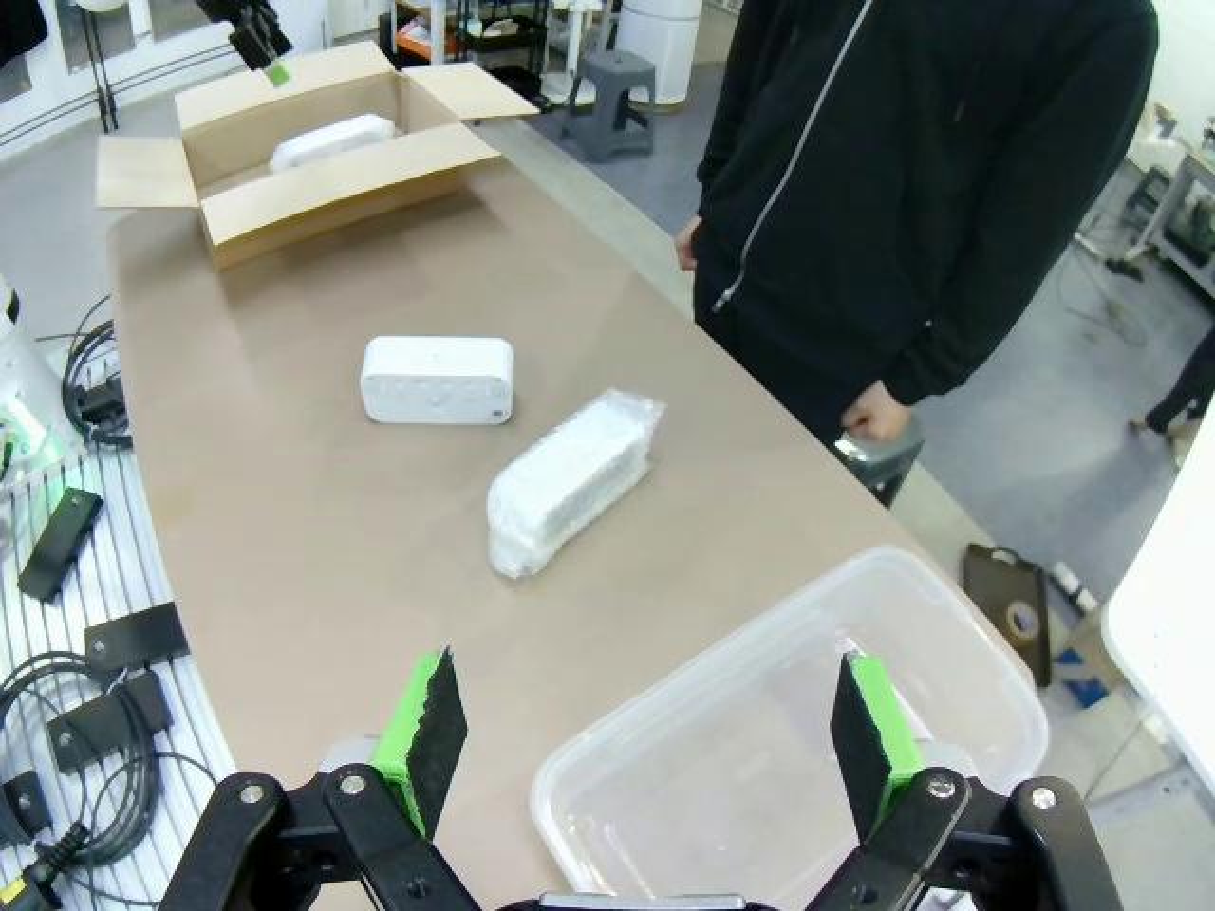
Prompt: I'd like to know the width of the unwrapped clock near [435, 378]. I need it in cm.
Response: about 8.0 centimeters

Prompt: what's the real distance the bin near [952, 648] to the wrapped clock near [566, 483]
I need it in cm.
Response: about 31.8 centimeters

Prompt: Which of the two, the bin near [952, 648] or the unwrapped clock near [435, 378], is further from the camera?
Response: the unwrapped clock

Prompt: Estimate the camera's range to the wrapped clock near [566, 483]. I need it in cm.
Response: about 51.2 centimeters

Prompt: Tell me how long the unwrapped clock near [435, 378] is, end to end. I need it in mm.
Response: about 137 millimeters

